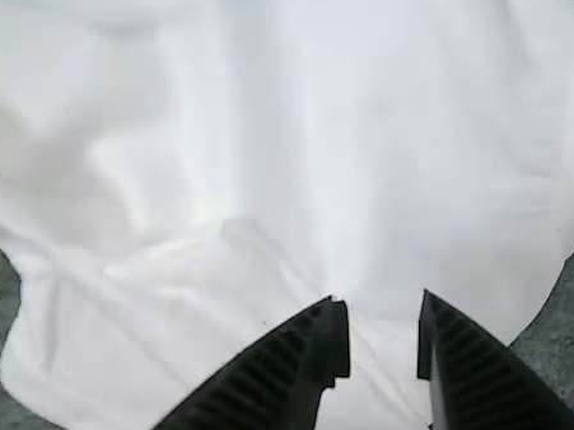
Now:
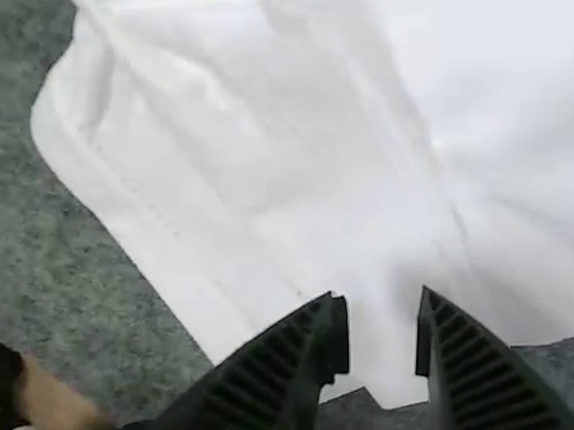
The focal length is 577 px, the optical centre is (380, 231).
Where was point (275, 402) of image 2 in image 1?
on the gripper
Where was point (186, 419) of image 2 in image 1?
on the gripper
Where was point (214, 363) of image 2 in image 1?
out of view
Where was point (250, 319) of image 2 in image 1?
out of view
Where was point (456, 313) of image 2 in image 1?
on the gripper
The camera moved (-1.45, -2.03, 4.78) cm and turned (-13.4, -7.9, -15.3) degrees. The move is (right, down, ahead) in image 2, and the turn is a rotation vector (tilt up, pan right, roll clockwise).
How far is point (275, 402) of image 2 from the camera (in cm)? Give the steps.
Same point in image 1: it moves with the camera, so can't triangulate
Depth ≈ 9.7 cm
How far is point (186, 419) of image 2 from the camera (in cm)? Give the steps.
Same point in image 1: it moves with the camera, so can't triangulate
Depth ≈ 9.2 cm
